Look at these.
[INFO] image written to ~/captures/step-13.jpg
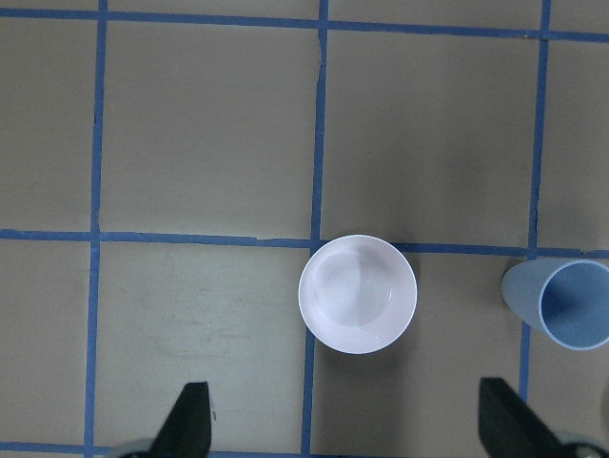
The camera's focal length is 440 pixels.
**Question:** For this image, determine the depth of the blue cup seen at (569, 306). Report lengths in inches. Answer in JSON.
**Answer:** {"value_in": 17.5}

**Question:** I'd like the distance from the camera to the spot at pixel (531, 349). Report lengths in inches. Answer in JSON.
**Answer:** {"value_in": 19.3}

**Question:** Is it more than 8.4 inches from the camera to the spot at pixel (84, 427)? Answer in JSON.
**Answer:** {"value": true}

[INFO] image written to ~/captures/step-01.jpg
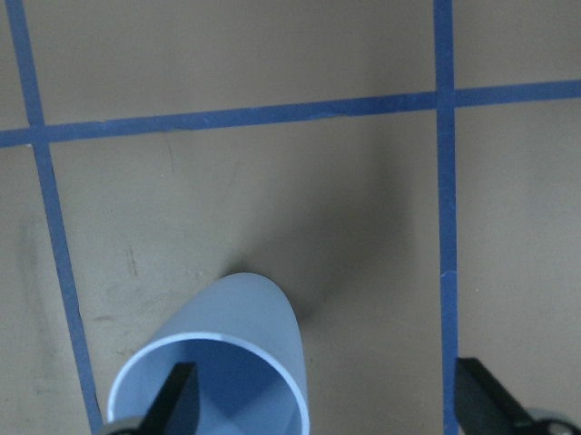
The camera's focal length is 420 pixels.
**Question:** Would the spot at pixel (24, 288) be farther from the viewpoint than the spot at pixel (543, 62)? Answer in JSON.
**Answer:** {"value": true}

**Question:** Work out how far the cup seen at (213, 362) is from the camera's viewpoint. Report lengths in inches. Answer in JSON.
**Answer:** {"value_in": 9.4}

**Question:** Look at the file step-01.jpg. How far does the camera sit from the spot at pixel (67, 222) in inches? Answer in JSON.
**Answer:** {"value_in": 10.1}

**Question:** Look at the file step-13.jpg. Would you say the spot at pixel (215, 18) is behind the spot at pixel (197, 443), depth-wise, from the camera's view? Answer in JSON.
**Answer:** {"value": true}

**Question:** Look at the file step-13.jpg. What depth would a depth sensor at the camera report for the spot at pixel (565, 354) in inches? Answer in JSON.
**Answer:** {"value_in": 19.3}

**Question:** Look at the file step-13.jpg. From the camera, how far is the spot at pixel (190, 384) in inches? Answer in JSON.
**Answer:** {"value_in": 5.6}

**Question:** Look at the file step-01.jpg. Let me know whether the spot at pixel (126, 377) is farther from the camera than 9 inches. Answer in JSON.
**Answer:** {"value": false}

